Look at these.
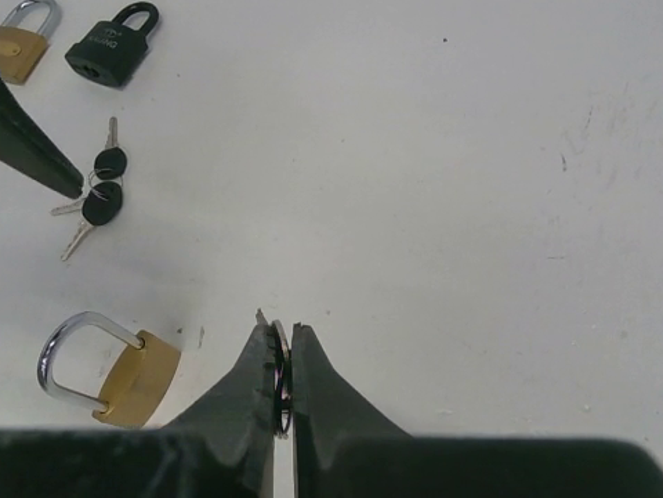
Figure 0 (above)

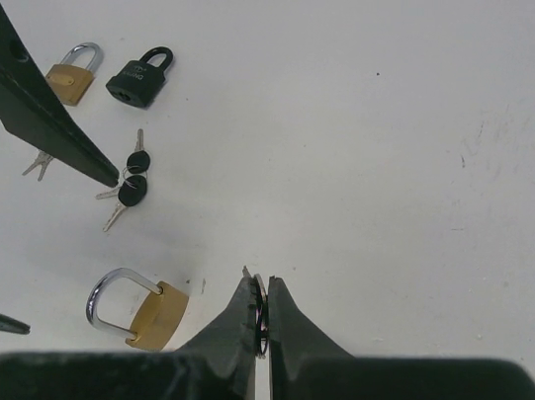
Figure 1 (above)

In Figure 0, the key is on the left.
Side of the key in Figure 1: left.
